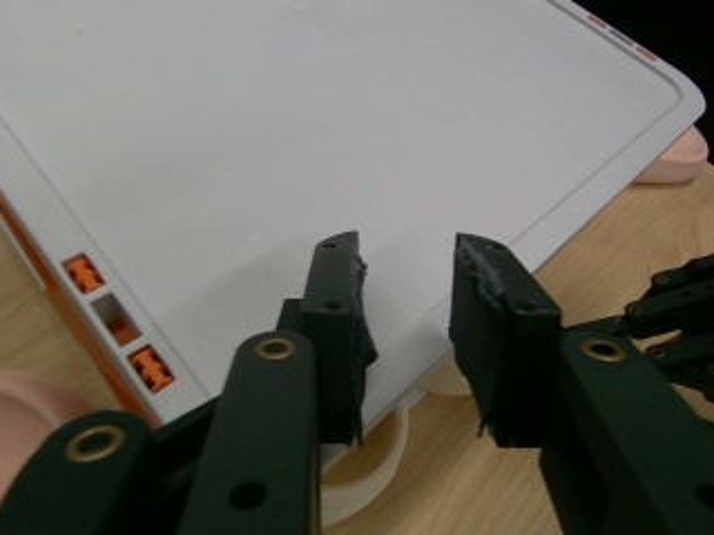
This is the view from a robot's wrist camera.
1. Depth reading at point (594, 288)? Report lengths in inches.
14.3 inches
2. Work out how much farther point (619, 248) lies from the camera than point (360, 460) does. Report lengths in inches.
7.5 inches
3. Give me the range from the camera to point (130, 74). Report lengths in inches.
5.5 inches
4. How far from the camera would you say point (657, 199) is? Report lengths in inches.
17.4 inches
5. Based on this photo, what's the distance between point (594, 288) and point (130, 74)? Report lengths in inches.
13.3 inches
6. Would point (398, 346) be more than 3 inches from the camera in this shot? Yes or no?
yes
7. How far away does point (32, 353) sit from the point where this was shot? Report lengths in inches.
10.0 inches
